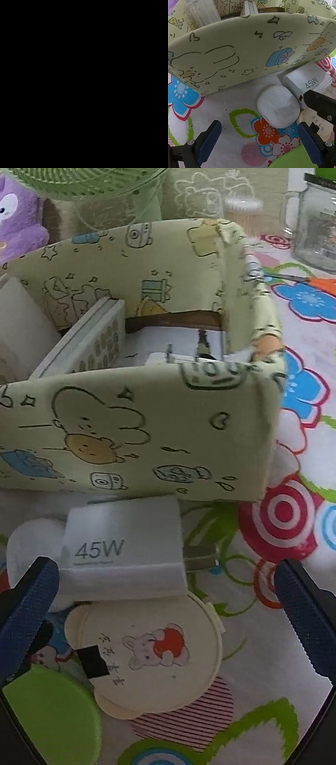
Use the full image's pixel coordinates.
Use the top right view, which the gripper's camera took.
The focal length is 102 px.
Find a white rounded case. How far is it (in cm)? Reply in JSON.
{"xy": [277, 106], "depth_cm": 11.4}
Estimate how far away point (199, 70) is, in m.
0.067
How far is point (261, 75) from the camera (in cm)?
12.8
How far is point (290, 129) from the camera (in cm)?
12.8
